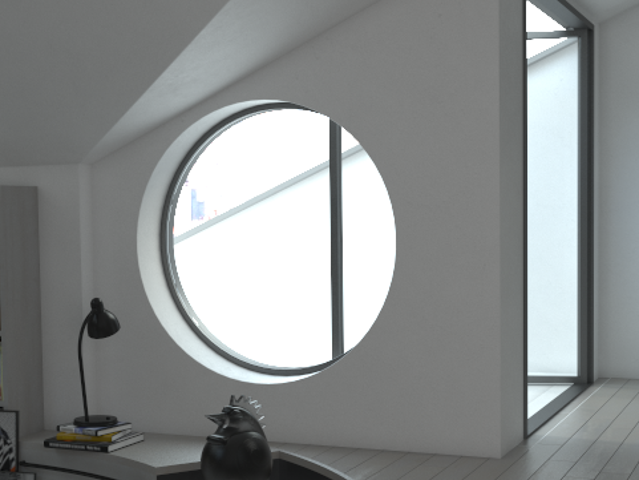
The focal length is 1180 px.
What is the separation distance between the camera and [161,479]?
5476 mm

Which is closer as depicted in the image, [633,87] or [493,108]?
[493,108]

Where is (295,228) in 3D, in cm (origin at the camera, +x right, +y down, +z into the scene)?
(-55, -26, 2652)

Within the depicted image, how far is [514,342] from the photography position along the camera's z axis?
5948 millimetres

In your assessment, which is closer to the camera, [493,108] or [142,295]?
[493,108]

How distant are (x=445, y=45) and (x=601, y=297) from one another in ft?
10.9

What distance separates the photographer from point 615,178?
8.41 m

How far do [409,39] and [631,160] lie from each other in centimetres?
312

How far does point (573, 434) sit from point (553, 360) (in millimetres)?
23929

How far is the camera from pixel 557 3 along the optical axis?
6997mm

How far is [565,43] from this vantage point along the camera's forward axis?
1177 inches

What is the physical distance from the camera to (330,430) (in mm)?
5973

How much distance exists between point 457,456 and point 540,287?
80.8 feet

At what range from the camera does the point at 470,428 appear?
5.71 meters

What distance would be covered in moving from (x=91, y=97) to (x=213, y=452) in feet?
6.22

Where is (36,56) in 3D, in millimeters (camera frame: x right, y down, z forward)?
(-1344, -872, 5546)

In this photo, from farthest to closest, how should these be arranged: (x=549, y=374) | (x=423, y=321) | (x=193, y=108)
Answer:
1. (x=549, y=374)
2. (x=193, y=108)
3. (x=423, y=321)

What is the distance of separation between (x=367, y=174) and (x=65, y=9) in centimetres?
3839

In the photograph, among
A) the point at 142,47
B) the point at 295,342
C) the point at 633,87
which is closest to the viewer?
the point at 142,47

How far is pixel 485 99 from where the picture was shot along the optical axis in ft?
18.5

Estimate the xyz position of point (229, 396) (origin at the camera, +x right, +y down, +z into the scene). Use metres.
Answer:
(-0.48, 0.83, 6.18)

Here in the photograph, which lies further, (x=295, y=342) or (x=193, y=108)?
(x=295, y=342)

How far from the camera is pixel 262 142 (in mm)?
37953
